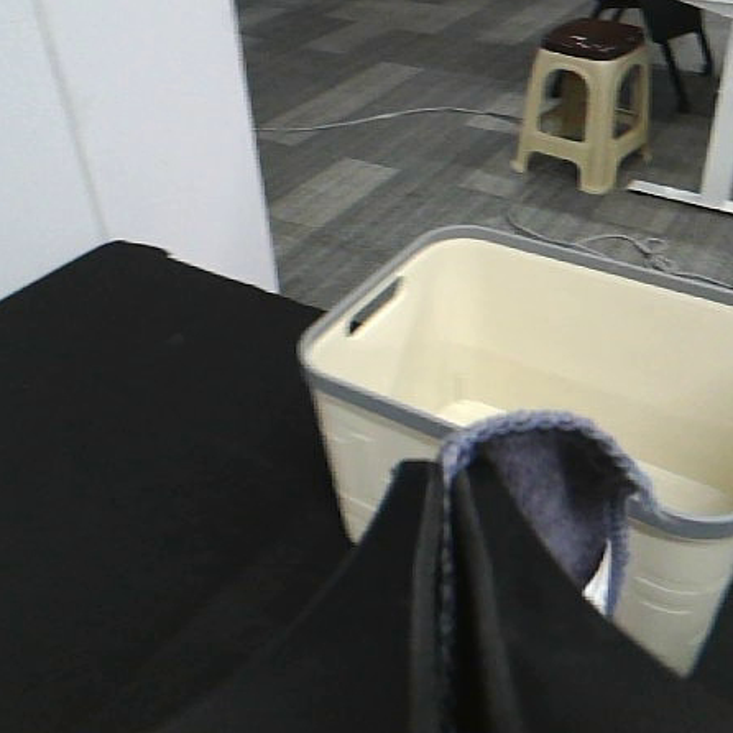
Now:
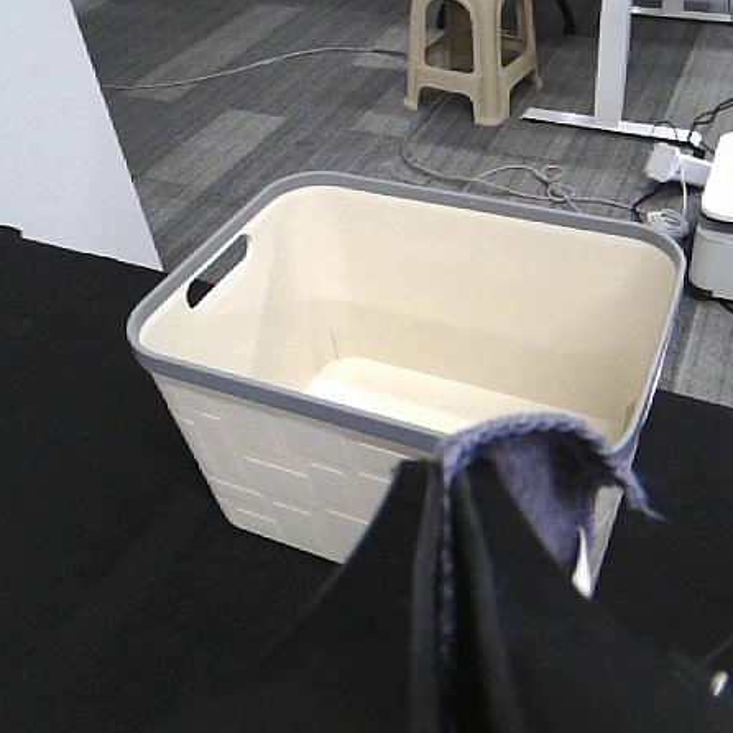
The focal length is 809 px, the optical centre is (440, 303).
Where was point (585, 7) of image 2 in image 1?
[700, 88]
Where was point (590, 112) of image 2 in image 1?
[697, 190]
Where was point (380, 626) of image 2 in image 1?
on the gripper
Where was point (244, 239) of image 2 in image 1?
[400, 280]
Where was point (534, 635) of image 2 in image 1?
on the gripper
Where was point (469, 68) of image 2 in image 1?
[579, 137]
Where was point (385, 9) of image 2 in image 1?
[501, 75]
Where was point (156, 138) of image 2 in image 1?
[276, 179]
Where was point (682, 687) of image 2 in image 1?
on the gripper
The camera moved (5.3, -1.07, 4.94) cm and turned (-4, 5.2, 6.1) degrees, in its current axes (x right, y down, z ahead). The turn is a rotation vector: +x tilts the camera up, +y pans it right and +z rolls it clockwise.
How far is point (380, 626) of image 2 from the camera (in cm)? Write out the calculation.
Match in image 1: it moves with the camera, so can't triangulate
Estimated depth ≈ 7.5 cm
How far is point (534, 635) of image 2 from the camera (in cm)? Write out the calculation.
Match in image 1: it moves with the camera, so can't triangulate
Estimated depth ≈ 7.4 cm
